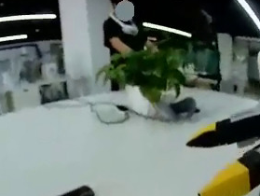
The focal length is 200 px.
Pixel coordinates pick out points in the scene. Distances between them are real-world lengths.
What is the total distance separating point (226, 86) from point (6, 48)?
4.41 meters

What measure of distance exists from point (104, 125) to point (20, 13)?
4295 millimetres

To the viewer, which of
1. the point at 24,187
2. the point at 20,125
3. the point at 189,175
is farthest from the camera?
the point at 20,125

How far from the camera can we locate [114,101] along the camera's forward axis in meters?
1.13

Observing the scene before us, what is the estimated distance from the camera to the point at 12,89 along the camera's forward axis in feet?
7.35

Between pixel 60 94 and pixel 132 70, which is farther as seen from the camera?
pixel 60 94

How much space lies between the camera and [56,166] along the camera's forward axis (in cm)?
42.9

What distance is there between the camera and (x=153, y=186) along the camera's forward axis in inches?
14.36

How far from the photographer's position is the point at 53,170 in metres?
0.41

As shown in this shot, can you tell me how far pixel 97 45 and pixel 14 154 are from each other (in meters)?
2.38

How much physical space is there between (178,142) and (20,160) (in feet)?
1.49

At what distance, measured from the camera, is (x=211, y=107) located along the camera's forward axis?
3.292 feet

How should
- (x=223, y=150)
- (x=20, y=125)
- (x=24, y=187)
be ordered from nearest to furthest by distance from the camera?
(x=24, y=187)
(x=223, y=150)
(x=20, y=125)

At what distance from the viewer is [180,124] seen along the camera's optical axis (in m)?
0.74

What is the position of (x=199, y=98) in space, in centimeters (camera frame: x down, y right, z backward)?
(-1.3, 44.2, -121.0)

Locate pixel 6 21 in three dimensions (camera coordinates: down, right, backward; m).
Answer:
(-1.919, -2.600, -3.653)

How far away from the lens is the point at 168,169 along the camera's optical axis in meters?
0.43

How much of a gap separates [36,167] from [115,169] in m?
0.19

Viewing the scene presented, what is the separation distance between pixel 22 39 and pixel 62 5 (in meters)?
1.97

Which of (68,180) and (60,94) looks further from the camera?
(60,94)

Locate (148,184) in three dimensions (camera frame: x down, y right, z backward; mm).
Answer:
(169, 44, -371)

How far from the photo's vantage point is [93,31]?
8.653 ft

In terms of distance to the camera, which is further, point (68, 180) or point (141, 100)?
point (141, 100)
